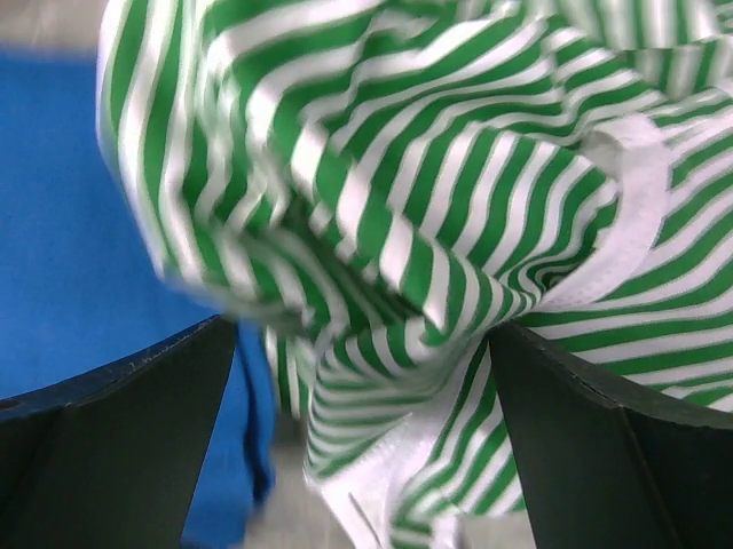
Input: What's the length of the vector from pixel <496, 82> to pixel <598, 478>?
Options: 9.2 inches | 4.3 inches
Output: 4.3 inches
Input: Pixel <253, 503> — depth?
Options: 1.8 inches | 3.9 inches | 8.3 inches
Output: 8.3 inches
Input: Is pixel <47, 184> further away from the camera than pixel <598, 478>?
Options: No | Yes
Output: Yes
